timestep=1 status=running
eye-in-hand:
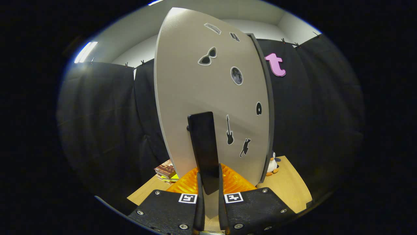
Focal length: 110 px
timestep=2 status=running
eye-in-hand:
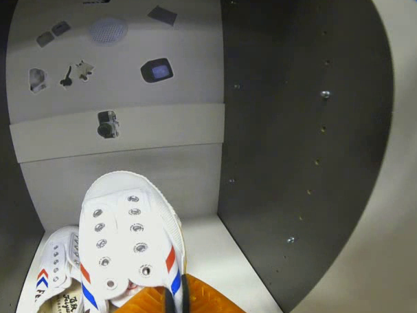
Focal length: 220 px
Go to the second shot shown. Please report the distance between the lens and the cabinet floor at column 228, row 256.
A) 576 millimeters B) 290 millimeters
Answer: B)
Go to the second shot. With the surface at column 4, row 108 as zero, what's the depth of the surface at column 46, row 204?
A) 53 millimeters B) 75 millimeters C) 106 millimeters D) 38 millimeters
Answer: B)
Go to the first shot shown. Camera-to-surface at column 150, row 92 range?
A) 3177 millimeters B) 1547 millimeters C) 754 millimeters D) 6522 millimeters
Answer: C)
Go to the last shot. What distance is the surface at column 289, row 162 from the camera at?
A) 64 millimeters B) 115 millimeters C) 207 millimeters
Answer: C)
